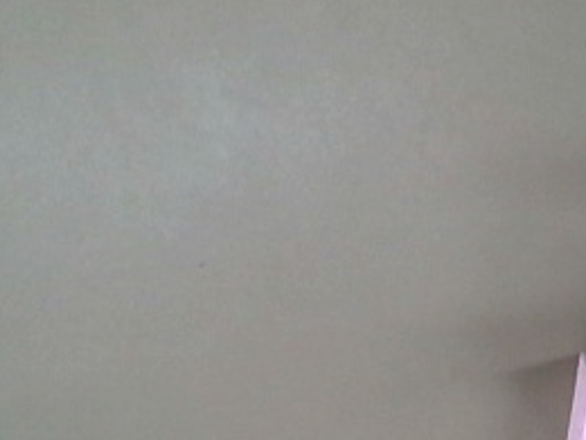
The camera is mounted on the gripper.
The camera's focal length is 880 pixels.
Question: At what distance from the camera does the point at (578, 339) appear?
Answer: Approximately 18.3 inches.

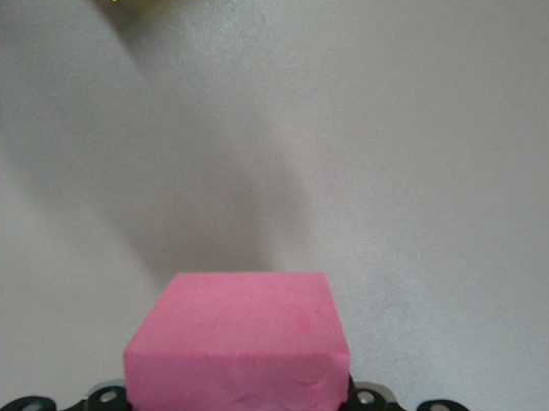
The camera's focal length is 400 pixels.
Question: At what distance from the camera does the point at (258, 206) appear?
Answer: Approximately 8.7 inches.

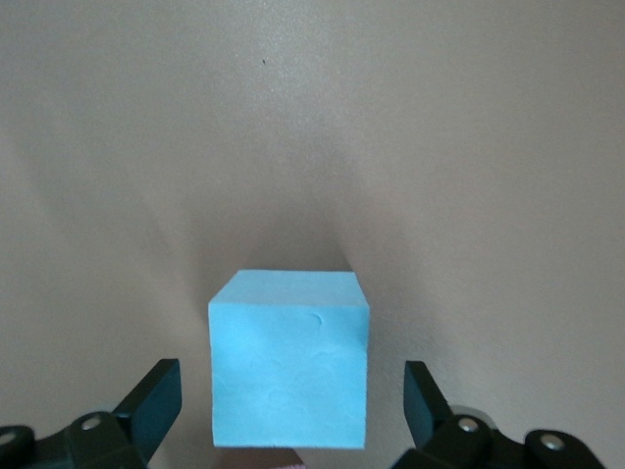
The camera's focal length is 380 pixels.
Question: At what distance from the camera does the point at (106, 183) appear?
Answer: Approximately 7.7 inches.

